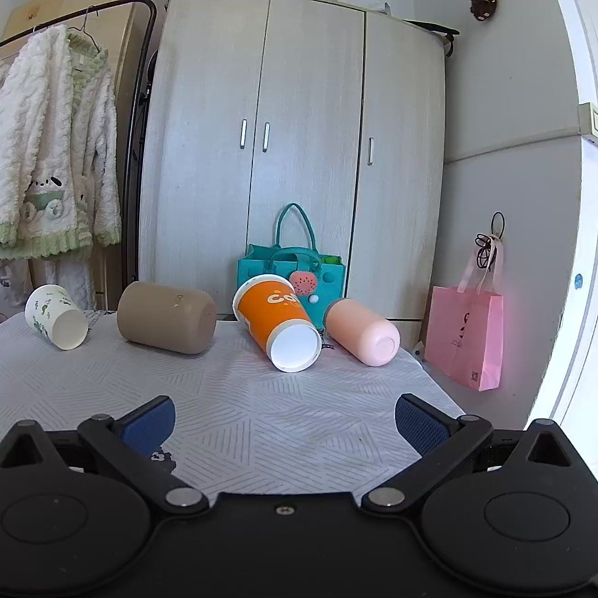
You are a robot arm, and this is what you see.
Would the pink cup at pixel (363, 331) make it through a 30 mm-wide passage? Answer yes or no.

no

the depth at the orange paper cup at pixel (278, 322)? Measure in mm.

approx. 363 mm

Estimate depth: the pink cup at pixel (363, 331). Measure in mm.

approx. 389 mm

